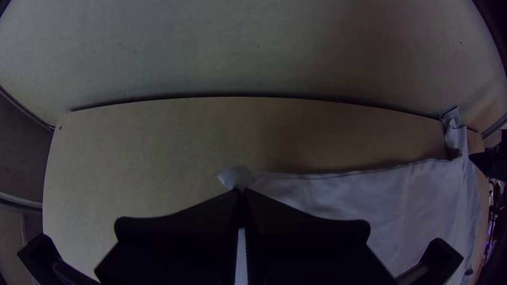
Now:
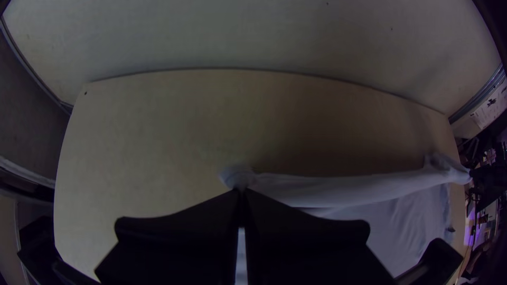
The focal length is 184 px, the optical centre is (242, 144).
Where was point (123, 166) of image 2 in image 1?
[99, 240]
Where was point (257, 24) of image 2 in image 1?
[278, 19]
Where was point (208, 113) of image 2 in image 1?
[199, 178]
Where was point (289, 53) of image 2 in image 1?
[331, 68]
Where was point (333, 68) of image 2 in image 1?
[387, 90]
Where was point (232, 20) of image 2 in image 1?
[231, 14]
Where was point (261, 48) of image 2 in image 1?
[286, 60]
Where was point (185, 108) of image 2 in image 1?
[165, 169]
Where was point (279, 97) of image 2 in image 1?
[314, 145]
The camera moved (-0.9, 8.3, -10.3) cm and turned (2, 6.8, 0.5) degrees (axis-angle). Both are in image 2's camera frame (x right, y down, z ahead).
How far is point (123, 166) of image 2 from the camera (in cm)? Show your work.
In image 1: (99, 240)
Lens distortion: too large to triangulate
Depth by eye ≈ 21.5 cm
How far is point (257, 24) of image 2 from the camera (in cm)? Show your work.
In image 1: (278, 19)
Lens distortion: too large to triangulate
Depth by eye ≈ 22.8 cm
